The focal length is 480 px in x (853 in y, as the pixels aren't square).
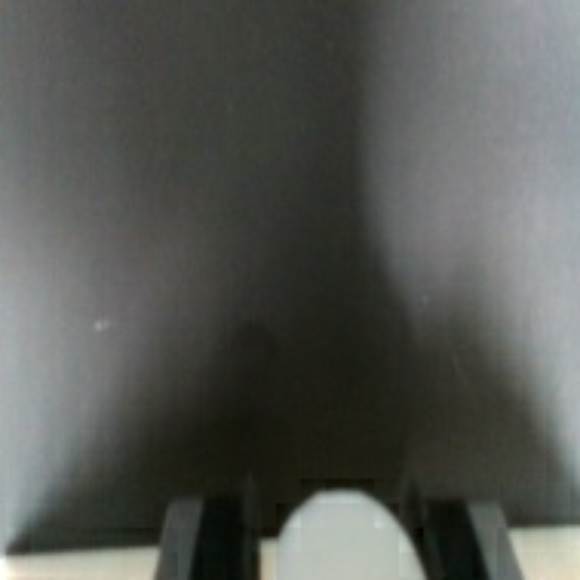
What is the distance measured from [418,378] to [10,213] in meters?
0.07

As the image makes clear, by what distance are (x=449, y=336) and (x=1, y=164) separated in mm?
75

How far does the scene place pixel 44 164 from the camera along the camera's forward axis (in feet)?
0.24

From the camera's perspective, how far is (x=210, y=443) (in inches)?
3.60

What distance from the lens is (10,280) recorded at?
0.08 meters

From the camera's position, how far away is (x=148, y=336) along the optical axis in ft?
0.28

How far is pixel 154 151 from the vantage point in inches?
2.95

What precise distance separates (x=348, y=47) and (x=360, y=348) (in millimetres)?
31

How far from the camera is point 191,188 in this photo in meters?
0.08

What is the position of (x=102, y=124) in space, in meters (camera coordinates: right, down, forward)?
(-0.028, -0.014, 0.073)

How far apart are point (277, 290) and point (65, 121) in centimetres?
3.5

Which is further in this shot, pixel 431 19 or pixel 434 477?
pixel 434 477

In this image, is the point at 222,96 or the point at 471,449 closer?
the point at 222,96

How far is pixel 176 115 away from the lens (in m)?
0.07

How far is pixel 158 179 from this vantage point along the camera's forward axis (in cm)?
7.6

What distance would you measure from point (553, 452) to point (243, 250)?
67mm

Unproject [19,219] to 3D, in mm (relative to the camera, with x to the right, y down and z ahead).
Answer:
(-42, -6, 77)

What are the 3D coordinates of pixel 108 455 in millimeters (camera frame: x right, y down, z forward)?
(-33, 17, 91)

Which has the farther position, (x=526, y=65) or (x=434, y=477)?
(x=434, y=477)

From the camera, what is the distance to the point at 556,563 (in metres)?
0.09

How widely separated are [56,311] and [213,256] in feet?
0.09
